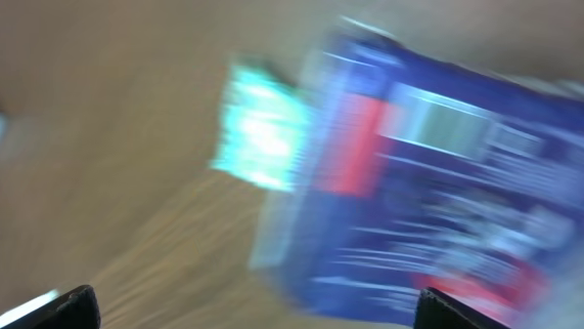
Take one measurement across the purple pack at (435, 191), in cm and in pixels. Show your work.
Actual size ≈ 16.3 cm
Opposite edges: (393, 322), (474, 71)
Apparent size = √((474 - 393)² + (322 - 71)²) = 264 px
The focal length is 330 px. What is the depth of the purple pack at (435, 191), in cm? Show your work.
Distance = focal length × actual size / apparent size = 330 × 16.3 / 264 = 20.4 cm
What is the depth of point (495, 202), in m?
0.185
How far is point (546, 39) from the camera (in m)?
0.163
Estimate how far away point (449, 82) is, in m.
0.183
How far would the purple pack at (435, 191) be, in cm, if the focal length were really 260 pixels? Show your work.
Distance = focal length × actual size / apparent size = 260 × 16.3 / 264 = 16.1 cm
